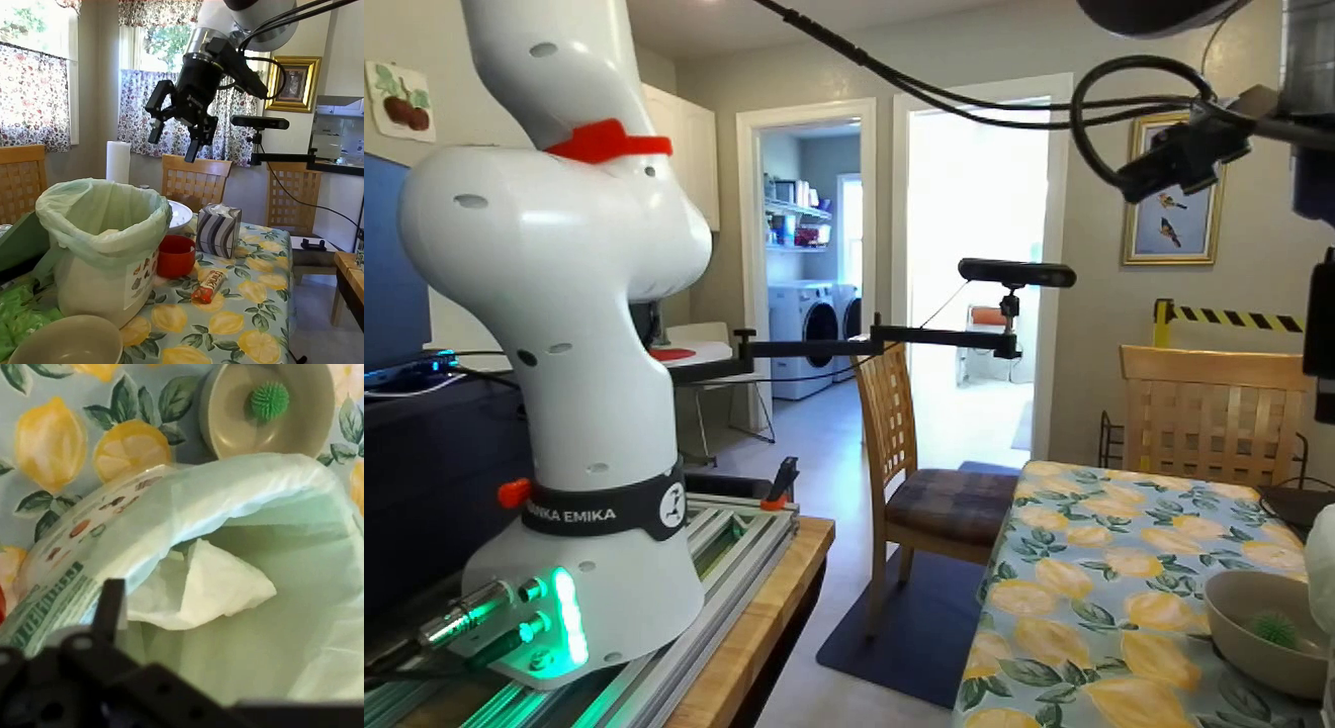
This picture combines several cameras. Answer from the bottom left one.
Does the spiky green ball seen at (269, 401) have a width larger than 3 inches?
nope
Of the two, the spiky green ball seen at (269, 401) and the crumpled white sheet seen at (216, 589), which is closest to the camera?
Checking the spiky green ball seen at (269, 401) against the crumpled white sheet seen at (216, 589), the one with less depth is the crumpled white sheet.
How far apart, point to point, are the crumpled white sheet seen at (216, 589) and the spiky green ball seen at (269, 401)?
The vector from the crumpled white sheet seen at (216, 589) to the spiky green ball seen at (269, 401) has a length of 22.6 centimeters.
